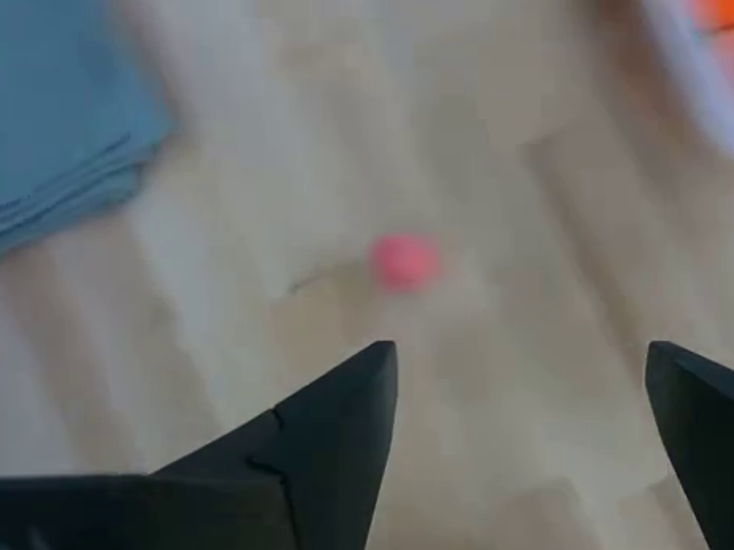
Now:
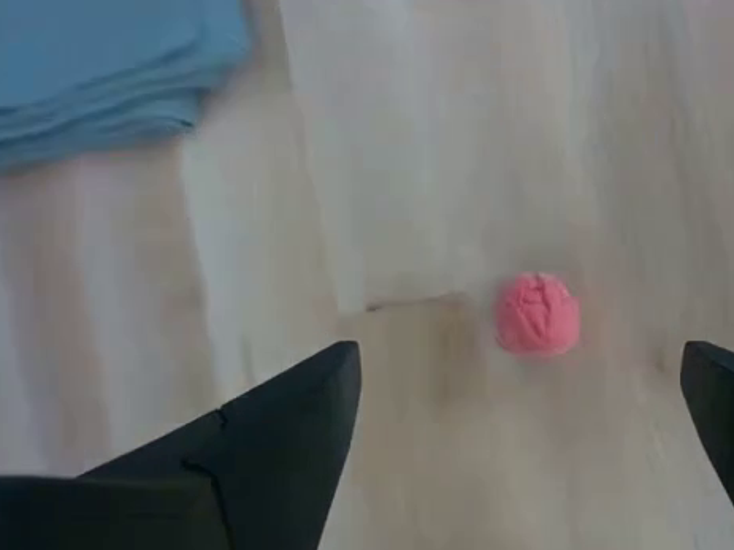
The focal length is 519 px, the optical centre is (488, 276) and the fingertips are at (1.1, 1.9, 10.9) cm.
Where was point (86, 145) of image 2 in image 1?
[60, 222]
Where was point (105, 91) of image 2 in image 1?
[67, 180]
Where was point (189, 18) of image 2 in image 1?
[114, 117]
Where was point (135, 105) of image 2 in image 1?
[93, 185]
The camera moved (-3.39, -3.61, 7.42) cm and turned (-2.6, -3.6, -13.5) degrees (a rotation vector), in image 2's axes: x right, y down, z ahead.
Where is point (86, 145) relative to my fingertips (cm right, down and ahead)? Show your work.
In image 1: (60, 222)
Lens distortion: small
Corrected for the turn = (60, 222) rotated by (2.6, 3.6, 13.5) degrees = (134, 110)
Shift in x = 134 - 86 = 48 px
Pixels from centre = 134 - 488 = -354 px
Depth = (focal length * move right - pixels from centre * move ahead) / shift = (519 * (-3.39) - (-354) * 7.42) / 48 = (-1759.41 - (-2626.68)) / 48 = 867.27 / 48 = 18.1 cm
Right of the camera ~ -14.2 cm
Down from the camera ~ -4.6 cm
Offset = (right, down, depth) - fingertips = (-14.2, -4.6, 18.1) - (1.1, 1.9, 10.9) = (-15.3, -6.5, 7.2) cm
Between the fingers? no
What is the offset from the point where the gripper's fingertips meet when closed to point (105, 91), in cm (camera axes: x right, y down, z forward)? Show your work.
In image 1: (67, 180)
Lens distortion: small
Corrected for the turn = (67, 180) rotated by (2.6, 3.6, 13.5) degrees = (148, 71)
Shift in x = 148 - 105 = 43 px
Pixels from centre = 148 - 488 = -340 px
Depth = (focal length * move right - pixels from centre * move ahead) / shift = (519 * (-3.39) - (-340) * 7.42) / 43 = (-1759.41 - (-2522.8)) / 43 = 763.39 / 43 = 17.8 cm
Right of the camera ~ -13.4 cm
Down from the camera ~ -6.4 cm
Offset = (right, down, depth) - fingertips = (-13.4, -6.4, 17.8) - (1.1, 1.9, 10.9) = (-14.5, -8.3, 6.9) cm
Between the fingers? no
